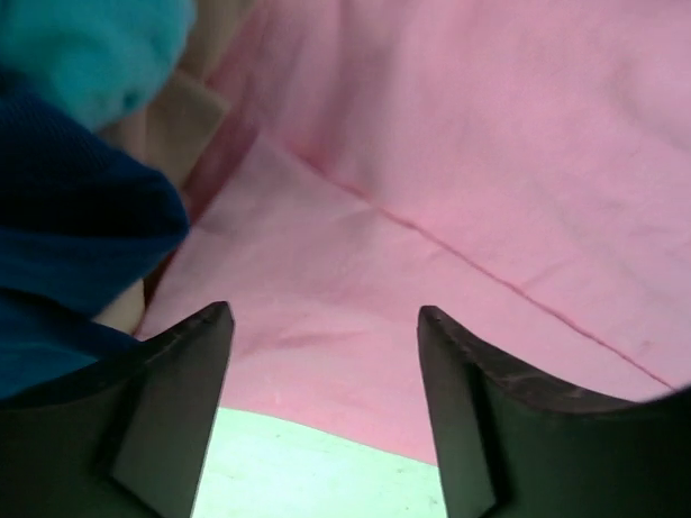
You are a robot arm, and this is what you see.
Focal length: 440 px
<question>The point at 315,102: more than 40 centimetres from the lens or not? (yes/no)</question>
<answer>No.</answer>
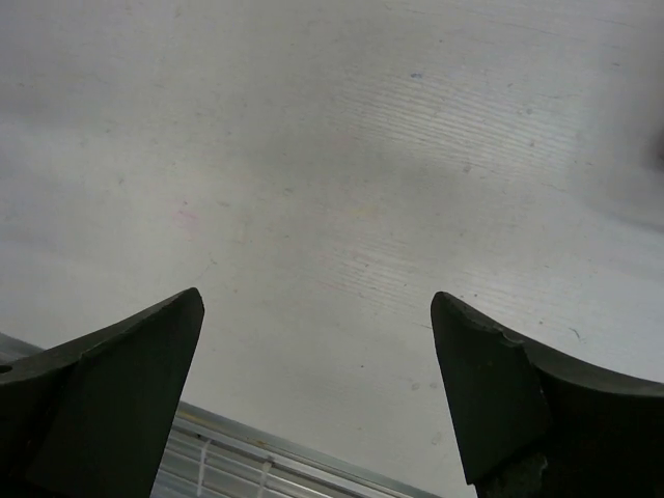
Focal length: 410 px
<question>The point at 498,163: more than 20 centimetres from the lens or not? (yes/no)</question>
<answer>Yes.</answer>
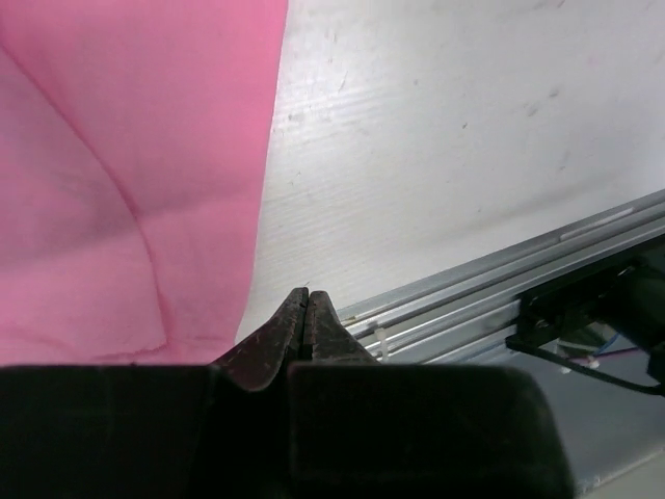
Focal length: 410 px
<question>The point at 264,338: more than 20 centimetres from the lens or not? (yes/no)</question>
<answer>No.</answer>
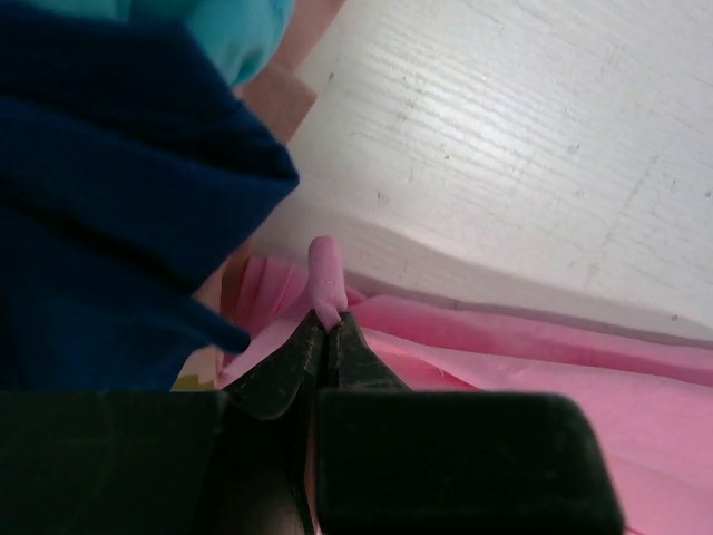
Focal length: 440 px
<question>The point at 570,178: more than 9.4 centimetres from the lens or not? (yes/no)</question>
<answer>Yes.</answer>
